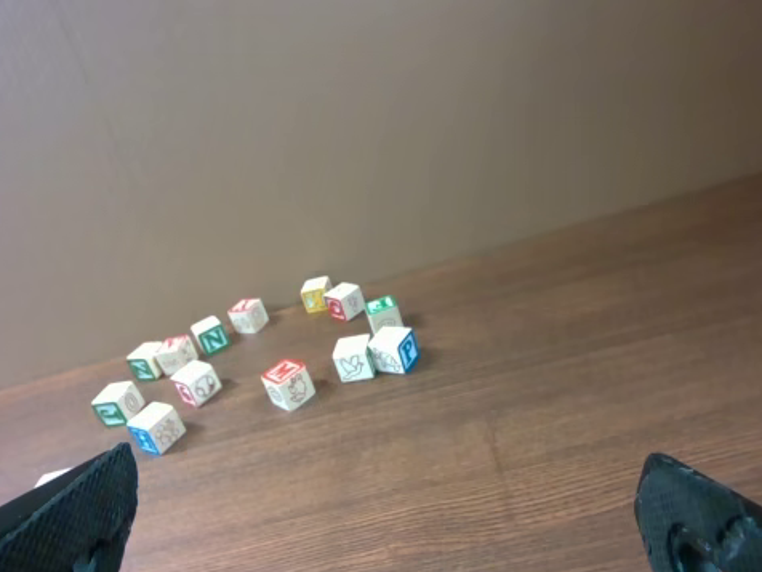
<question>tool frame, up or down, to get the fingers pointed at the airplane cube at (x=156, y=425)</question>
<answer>Shift down.</answer>
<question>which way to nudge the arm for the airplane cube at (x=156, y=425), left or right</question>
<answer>Hmm, left.</answer>
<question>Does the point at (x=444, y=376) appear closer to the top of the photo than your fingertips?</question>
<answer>Yes.</answer>
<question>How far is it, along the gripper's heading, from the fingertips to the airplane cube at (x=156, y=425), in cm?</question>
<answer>Approximately 27 cm.</answer>
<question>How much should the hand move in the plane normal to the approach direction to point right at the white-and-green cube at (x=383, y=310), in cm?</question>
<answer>Move 1 cm left and 16 cm down.</answer>
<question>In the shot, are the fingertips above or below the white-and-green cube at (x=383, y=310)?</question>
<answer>In the shot, the fingertips are below the white-and-green cube at (x=383, y=310).</answer>
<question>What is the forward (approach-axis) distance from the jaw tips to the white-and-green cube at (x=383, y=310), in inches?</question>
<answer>I'd say 15 in.</answer>
